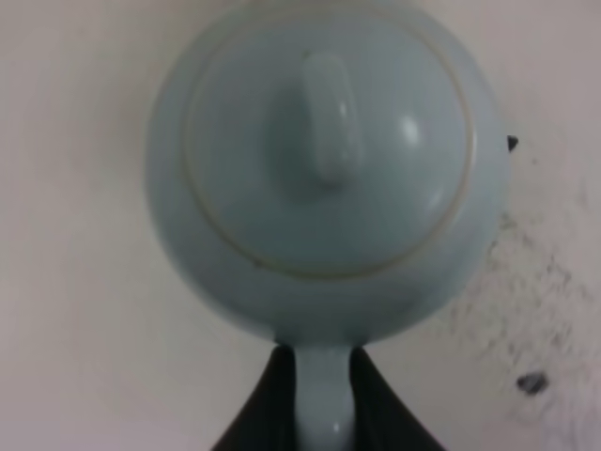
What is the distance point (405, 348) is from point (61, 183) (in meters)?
0.175

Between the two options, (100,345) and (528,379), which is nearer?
(528,379)

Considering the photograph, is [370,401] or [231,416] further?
[231,416]

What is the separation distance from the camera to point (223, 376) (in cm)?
25.8

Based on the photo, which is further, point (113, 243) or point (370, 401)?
point (113, 243)

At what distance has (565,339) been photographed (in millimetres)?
217

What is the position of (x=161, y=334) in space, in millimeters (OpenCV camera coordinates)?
(-67, 49, 264)

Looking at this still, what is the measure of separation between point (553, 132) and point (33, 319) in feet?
0.816

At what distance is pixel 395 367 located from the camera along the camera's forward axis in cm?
23.6

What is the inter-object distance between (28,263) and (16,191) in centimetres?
3.5

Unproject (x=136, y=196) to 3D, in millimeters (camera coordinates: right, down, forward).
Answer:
(-77, -15, 260)

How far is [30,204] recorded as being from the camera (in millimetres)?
277

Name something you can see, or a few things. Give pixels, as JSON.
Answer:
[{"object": "circular lid", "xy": [394, 208]}, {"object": "oblong knob", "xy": [329, 127]}, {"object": "loop handle", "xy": [324, 389]}]

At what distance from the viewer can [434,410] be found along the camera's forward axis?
233 mm

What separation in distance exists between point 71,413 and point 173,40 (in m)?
0.184

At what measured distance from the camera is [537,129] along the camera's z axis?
0.213 metres

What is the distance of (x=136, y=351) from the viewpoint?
26.8cm

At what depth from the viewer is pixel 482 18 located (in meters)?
0.215
